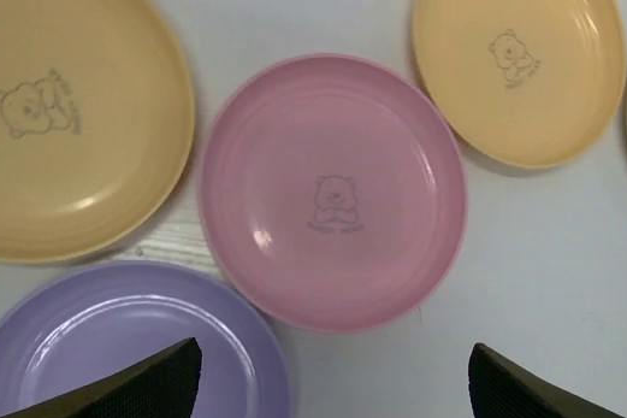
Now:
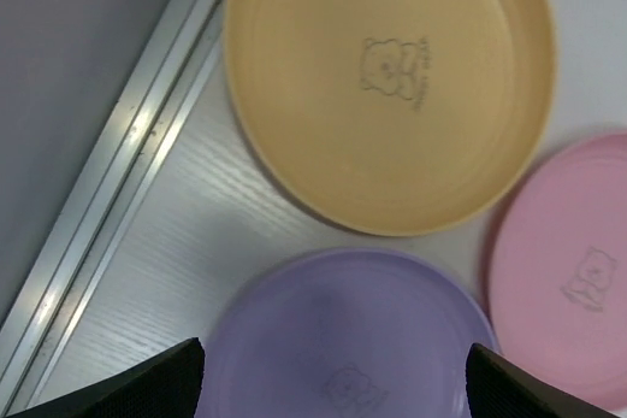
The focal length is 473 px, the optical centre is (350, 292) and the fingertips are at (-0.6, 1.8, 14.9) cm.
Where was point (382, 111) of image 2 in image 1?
[45, 149]
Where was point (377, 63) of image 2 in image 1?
[18, 110]
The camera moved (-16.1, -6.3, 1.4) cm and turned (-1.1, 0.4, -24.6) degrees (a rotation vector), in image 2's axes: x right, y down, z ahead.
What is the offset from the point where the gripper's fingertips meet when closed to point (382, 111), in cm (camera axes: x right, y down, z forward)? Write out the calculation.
Same point in image 1: (45, 149)
Lens distortion: small
Without the rotation = (45, 149) rotated by (1.1, -0.4, 24.6) degrees = (128, 22)
Parallax in x = 128 - 382 = -254 px
Pixels from centre = 128 - 350 = -222 px
Depth = (focal length * move right - pixels from centre * move ahead) / parallax = (473 * (-16.1) - (-222) * 1.4) / (-254) = (-7615.3 - (-310.8)) / (-254) = -7304.5 / (-254) = 28.8 cm
Right of the camera = (x - centre x) * depth / focal length = (382 - 350) * 28.8 / 473 = 1.9 cm
Down from the camera = (y - centre y) * depth / focal length = (111 - 292) * 28.8 / 473 = -11.0 cm
From the fingertips = (right, down, depth) - fingertips = (1.9, -11.0, 28.8) - (-0.6, 1.8, 14.9) = (2.5, -12.8, 13.9) cm
Would the fingertips close on that exact spot? no
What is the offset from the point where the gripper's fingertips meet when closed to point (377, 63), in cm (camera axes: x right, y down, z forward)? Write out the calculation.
Same point in image 1: (18, 110)
Lens distortion: small
Without the rotation = (18, 110) rotated by (1.1, -0.4, 24.6) degrees = (119, -26)
Parallax in x = 119 - 377 = -258 px
Pixels from centre = 119 - 350 = -231 px
Depth = (focal length * move right - pixels from centre * move ahead) / parallax = (473 * (-16.1) - (-231) * 1.4) / (-258) = (-7615.3 - (-323.4)) / (-258) = -7291.9 / (-258) = 28.3 cm
Right of the camera = (x - centre x) * depth / focal length = (377 - 350) * 28.3 / 473 = 1.6 cm
Down from the camera = (y - centre y) * depth / focal length = (63 - 292) * 28.3 / 473 = -13.7 cm
From the fingertips = (right, down, depth) - fingertips = (1.6, -13.7, 28.3) - (-0.6, 1.8, 14.9) = (2.2, -15.5, 13.4) cm
Would the fingertips close on that exact spot? no
